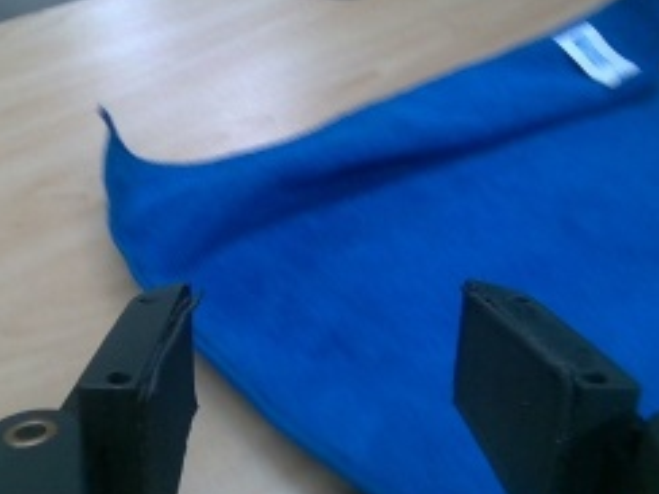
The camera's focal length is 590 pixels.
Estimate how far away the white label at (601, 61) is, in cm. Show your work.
Physical size ≈ 3.5 cm
Edges: (568, 32), (623, 80)
Size in pixels = sqrt((623 - 568)^2 + (80 - 32)^2) = 73 px
Distance = focal length * physical size / size in pixels = 590 * 3.5 / 73 = 28.3 cm
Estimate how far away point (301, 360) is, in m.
0.194
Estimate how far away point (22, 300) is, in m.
0.214
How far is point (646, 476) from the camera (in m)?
0.065
